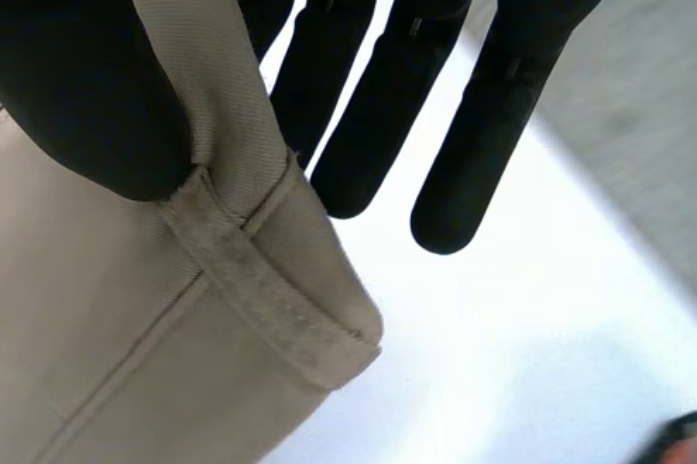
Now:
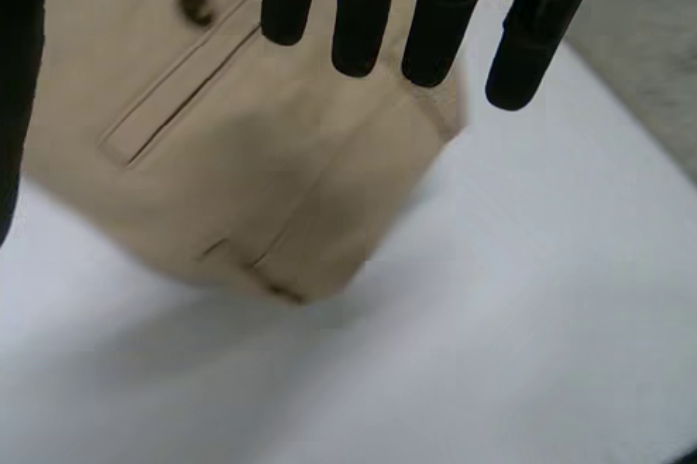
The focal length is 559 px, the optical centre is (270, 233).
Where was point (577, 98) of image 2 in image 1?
[530, 155]
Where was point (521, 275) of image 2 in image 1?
[479, 342]
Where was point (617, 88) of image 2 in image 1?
[565, 140]
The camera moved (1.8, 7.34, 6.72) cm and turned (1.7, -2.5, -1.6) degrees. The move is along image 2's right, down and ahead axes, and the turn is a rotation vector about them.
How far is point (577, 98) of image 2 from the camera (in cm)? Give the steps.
In image 1: (530, 155)
Lens distortion: small
With the camera's turn undone = (530, 155) rotated by (-1.7, 2.5, 1.6) degrees = (561, 178)
Parallax in y = 178 − 98 = 80 px
Pixels from centre = 178 − 233 = -55 px
Depth = (focal length × move down − pixels from centre × move ahead) ÷ parallax = (559 × 7.34 − (-55) × 6.72) ÷ 80 = (4103.06 − (-369.6)) ÷ 80 = 4472.66 ÷ 80 = 55.9 cm
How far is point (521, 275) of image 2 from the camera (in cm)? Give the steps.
In image 1: (479, 342)
Lens distortion: small
With the camera's turn undone = (479, 342) rotated by (-1.7, 2.5, 1.6) degrees = (505, 368)
Parallax in y = 368 − 275 = 93 px
Pixels from centre = 368 − 233 = 135 px
Depth = (focal length × move down − pixels from centre × move ahead) ÷ parallax = (559 × 7.34 − 135 × 6.72) ÷ 93 = (4103.06 − 907.2) ÷ 93 = 3195.86 ÷ 93 = 34.4 cm
